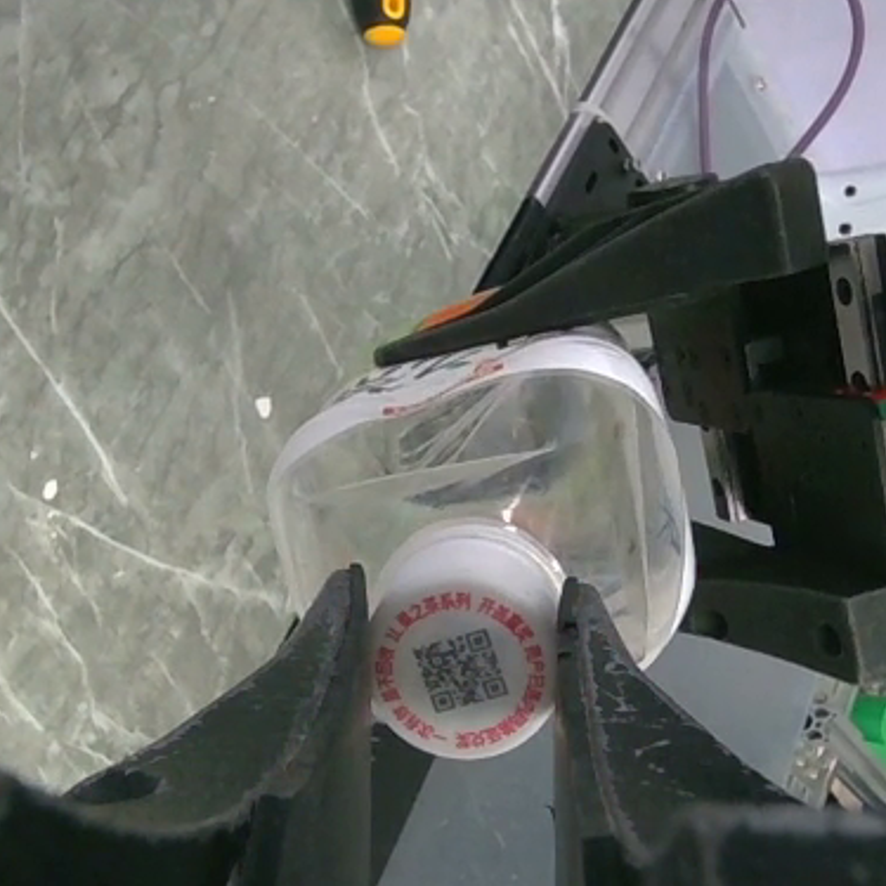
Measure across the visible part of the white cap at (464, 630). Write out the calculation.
Real span ≈ 3.3 cm
Edge pixels: (454, 757), (473, 522)
Span in pixels = √((473 − 454)² + (757 − 522)²) = 236 px
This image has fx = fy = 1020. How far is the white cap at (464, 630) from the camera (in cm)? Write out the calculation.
Depth = focal length × real span / span in pixels = 1020 × 3.3 / 236 = 14.3 cm
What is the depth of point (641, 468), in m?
0.204
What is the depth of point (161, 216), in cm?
44.6
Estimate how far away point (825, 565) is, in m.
0.231
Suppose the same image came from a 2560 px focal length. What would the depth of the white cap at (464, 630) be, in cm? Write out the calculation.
Depth = focal length × real span / span in pixels = 2560 × 3.3 / 236 = 35.8 cm
